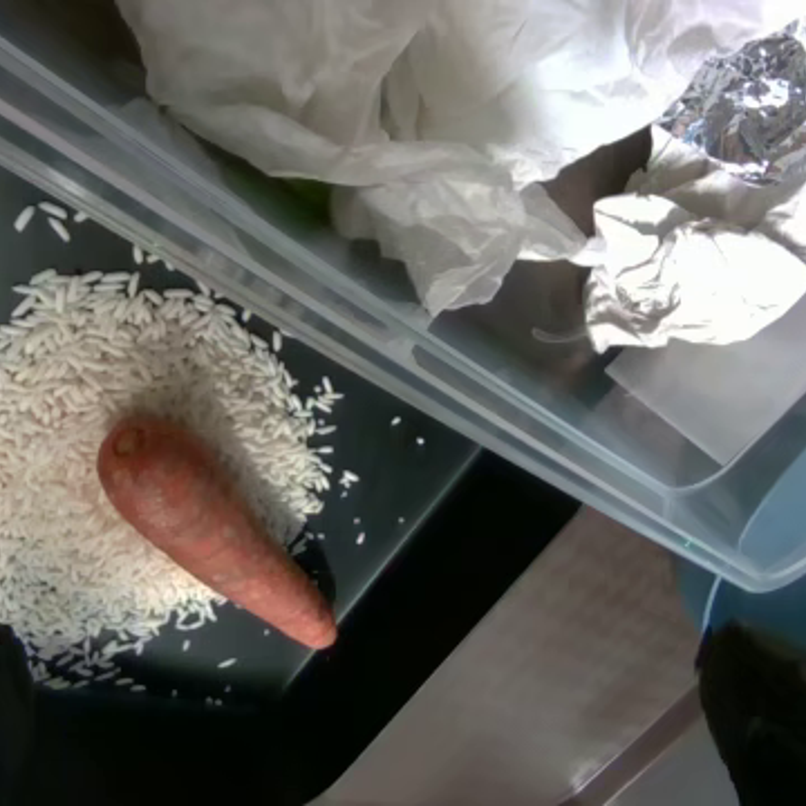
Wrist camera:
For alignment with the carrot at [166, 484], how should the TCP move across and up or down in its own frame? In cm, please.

left by 4.7, down by 2.5

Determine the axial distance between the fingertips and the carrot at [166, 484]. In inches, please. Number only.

3.2

